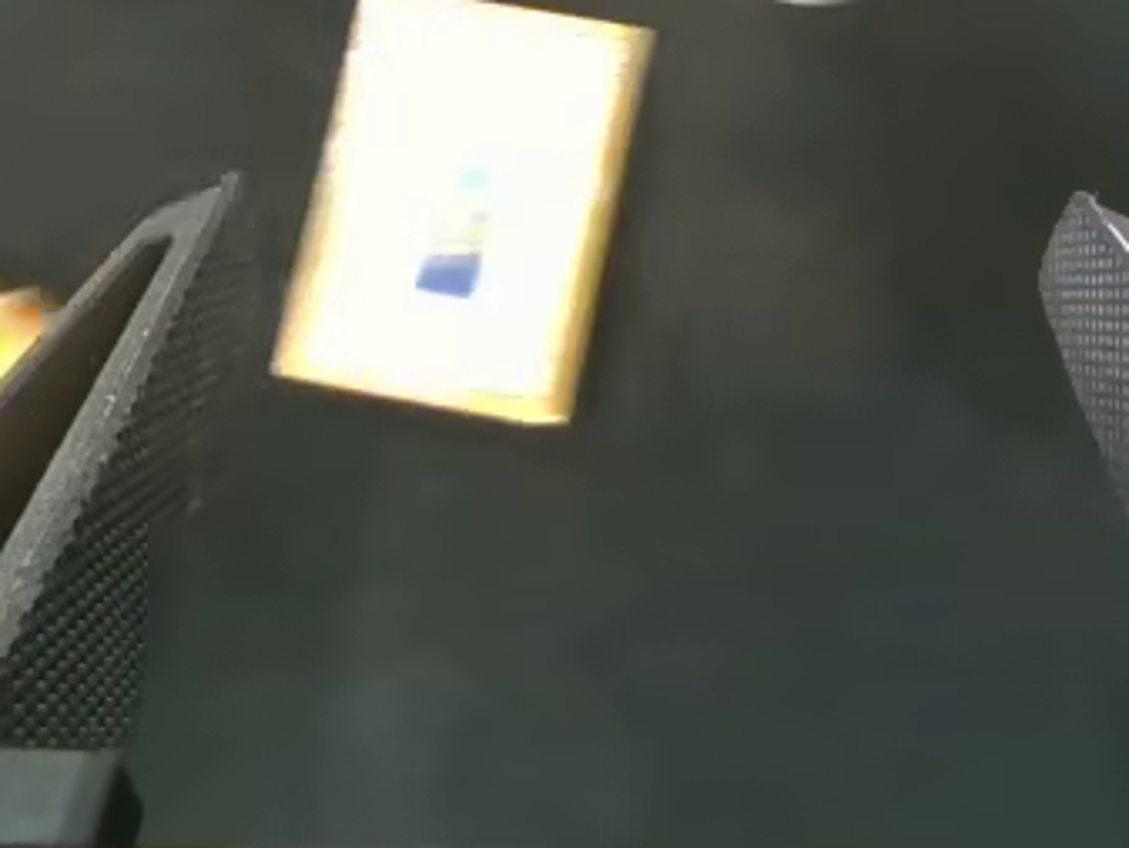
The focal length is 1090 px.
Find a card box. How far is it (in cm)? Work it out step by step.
Pixel: (470, 206)
Edges: (420, 404), (505, 4)
Span in pixels = sqrt((505 - 420)^2 + (404 - 4)^2) = 409 px
Real span ≈ 9.6 cm
Depth = focal length * real span / span in pixels = 1090 * 9.6 / 409 = 25.6 cm
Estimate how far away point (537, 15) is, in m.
0.257
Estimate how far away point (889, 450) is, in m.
0.246
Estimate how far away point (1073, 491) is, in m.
0.240
